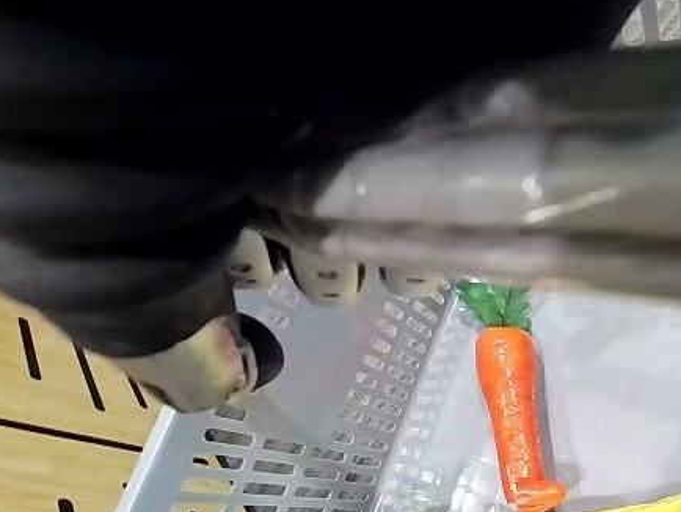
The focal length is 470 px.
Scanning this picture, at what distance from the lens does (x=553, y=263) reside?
54mm

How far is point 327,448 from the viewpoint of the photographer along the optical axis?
1.013 ft

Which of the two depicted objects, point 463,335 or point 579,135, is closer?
point 579,135

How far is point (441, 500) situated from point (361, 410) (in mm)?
87

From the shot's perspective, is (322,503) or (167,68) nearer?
(167,68)

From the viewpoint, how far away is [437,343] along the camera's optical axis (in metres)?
0.376

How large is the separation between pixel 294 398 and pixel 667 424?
22.4cm

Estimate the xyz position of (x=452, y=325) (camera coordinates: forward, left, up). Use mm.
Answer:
(378, -91, -57)

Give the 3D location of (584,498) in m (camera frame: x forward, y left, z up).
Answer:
(0.279, -0.151, -0.149)

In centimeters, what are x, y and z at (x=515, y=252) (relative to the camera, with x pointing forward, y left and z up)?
(5.5, -2.0, 0.0)

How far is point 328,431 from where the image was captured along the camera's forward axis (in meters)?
0.308

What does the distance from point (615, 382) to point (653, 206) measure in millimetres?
309

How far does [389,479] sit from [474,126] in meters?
0.348

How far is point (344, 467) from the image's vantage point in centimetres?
32.2

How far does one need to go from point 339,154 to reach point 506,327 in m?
0.303

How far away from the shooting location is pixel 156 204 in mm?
60

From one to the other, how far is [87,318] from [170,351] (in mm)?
18

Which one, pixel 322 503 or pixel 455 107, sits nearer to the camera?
pixel 455 107

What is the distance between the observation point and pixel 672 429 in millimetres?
273

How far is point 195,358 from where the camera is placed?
3.47 inches

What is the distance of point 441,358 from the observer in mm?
371
